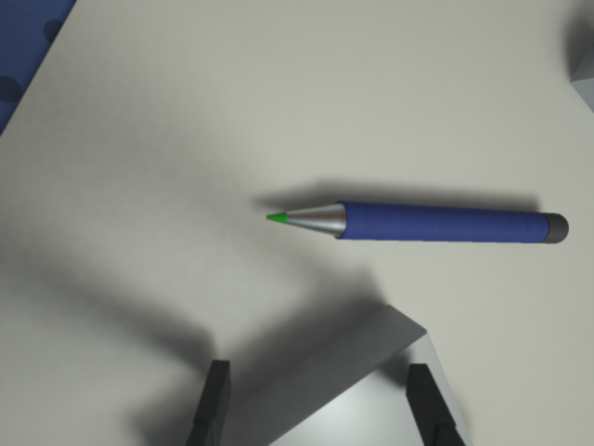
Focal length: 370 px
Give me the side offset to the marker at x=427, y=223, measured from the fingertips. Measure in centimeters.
right by 4.1
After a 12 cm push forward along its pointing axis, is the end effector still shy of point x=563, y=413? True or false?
False.
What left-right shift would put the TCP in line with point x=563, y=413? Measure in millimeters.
right by 145
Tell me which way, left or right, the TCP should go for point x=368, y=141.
right
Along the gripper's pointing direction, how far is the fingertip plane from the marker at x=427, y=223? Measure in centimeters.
2.5
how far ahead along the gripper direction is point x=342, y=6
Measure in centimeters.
3.9
